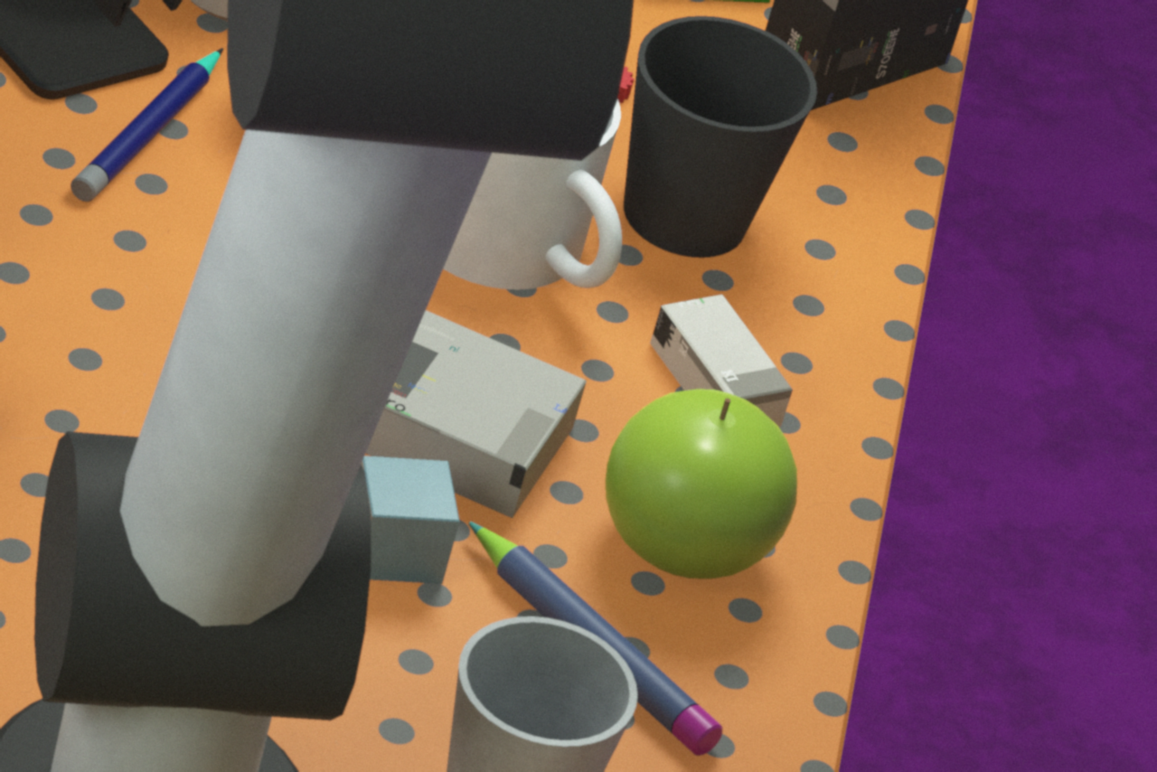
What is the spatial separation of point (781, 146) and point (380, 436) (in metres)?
0.24

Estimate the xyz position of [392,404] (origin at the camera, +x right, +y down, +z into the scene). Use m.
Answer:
(-0.077, 0.008, 2.214)

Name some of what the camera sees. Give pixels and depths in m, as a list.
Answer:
- box (719, 354): 2.294 m

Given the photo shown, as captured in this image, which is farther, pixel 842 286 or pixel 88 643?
pixel 842 286

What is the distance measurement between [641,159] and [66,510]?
1.708 feet

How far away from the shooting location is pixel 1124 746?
3604mm

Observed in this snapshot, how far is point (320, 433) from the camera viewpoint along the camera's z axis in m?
1.77

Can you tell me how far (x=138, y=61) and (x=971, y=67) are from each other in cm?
184.9

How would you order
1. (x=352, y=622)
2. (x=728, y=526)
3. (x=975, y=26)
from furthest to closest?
(x=975, y=26) > (x=728, y=526) > (x=352, y=622)

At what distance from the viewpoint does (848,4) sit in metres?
2.44

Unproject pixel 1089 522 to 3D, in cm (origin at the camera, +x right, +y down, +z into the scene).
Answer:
(36.3, 9.7, 377.4)

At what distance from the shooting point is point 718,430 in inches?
85.70

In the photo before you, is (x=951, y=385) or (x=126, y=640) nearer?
(x=126, y=640)

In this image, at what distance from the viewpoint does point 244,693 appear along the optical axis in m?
1.91

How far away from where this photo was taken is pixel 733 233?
2376 mm

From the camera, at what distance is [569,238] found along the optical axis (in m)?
2.33

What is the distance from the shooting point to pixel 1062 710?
3.62 metres

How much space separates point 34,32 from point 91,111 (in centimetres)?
5.0
